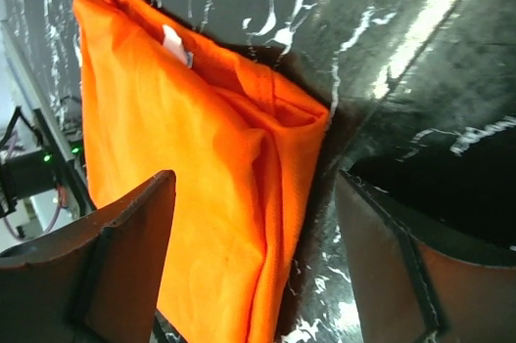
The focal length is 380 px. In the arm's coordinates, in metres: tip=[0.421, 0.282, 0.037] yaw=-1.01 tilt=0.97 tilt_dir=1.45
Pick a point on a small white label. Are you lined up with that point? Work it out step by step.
Small white label: at (174, 46)
Where the gripper would land, going straight down: (264, 174)
Offset right in the picture ≈ -0.081 m
Offset up in the picture ≈ 0.042 m
Picture right, in the arm's axes = (cos(yaw), sin(yaw)) = (cos(-1.01), sin(-1.01)) = (0.532, -0.847)
Picture up, in the arm's axes = (-sin(yaw), cos(yaw)) = (0.847, 0.532)
Move = offset right × picture right + offset up × picture up = -0.081 × (0.532, -0.847) + 0.042 × (0.847, 0.532) = (-0.008, 0.091) m
Target = tip + move = (0.421, 0.282) + (-0.008, 0.091) = (0.413, 0.373) m
Length of the move = √((-0.008)² + 0.091²) = 0.091 m
Lined up (within 0.02 m)? 0.091 ≥ 0.02, so no
